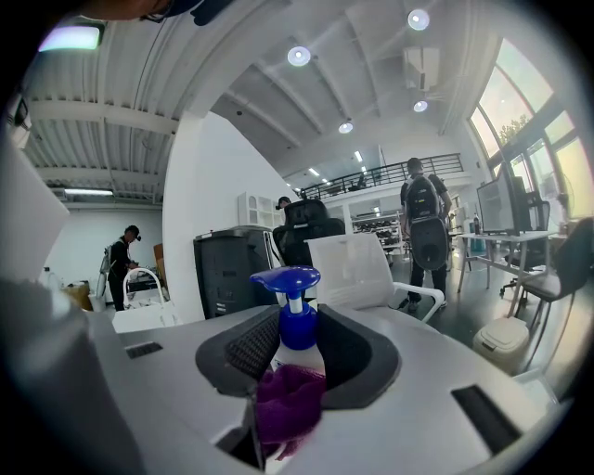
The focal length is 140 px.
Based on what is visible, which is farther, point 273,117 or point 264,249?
point 273,117

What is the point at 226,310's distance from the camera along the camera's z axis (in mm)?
956

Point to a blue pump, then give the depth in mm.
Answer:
(293, 312), 92 mm

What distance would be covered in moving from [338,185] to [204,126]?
5365 mm

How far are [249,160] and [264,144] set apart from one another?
11.712ft

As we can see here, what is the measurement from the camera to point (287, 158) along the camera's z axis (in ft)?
20.579

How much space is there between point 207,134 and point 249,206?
160.1 cm

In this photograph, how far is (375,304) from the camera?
0.714m

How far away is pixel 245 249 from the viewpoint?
40.17 inches

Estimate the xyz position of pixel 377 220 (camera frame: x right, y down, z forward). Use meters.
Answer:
(3.208, -0.644, 5.214)

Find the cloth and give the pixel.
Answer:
(288,408)

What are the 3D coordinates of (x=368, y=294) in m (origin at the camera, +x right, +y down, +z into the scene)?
(0.400, 0.329, 0.709)

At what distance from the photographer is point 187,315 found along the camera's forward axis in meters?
0.914

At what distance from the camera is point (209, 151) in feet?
6.525

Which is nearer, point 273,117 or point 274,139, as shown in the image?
point 273,117

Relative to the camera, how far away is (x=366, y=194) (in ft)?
16.813

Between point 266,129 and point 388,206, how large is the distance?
19.765 ft

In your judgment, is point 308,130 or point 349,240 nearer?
point 349,240

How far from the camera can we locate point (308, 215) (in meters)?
0.892
